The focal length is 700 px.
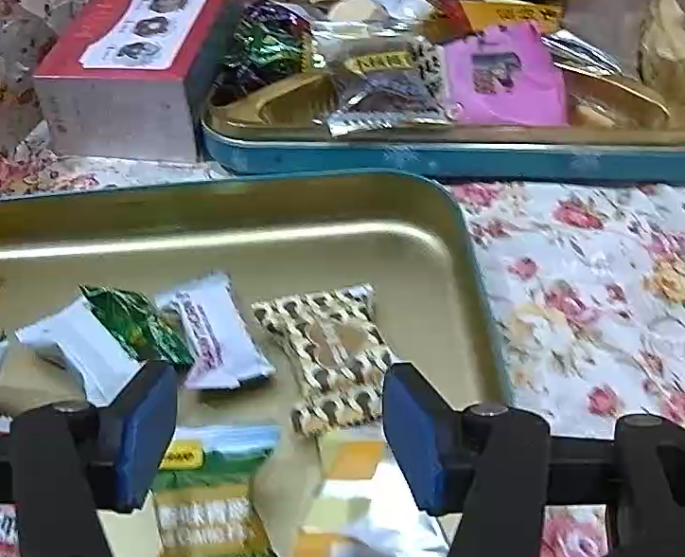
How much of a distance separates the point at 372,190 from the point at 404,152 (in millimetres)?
44

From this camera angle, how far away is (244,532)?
220mm

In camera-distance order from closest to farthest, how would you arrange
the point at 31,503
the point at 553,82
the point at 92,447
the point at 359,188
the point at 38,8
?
the point at 31,503 → the point at 92,447 → the point at 359,188 → the point at 553,82 → the point at 38,8

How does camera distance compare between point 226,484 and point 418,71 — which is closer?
point 226,484

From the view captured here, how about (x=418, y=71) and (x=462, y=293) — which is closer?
(x=462, y=293)

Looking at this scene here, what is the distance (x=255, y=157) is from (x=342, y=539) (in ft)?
0.75

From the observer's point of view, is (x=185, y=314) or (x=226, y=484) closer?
(x=226, y=484)

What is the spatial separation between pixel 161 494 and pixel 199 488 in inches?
0.52

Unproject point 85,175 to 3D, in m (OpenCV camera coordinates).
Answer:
(-0.157, -0.061, 0.409)

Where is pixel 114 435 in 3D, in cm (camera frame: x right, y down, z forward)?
(-3.3, 2.4, 9.9)

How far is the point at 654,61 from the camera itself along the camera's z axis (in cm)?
38.0

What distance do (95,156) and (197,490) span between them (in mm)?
269

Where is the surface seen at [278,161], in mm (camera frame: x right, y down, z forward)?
(-35, -64, 385)

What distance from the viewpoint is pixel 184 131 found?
403mm

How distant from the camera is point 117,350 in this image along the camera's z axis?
279 mm

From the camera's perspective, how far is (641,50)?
40.4 cm

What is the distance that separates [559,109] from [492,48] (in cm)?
5.3

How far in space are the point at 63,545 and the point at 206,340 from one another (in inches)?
9.15

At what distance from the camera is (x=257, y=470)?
0.781ft

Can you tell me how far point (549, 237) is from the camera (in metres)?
0.34

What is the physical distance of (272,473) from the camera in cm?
26.2

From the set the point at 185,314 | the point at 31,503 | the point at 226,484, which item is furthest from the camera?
the point at 185,314

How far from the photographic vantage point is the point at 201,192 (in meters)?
0.34
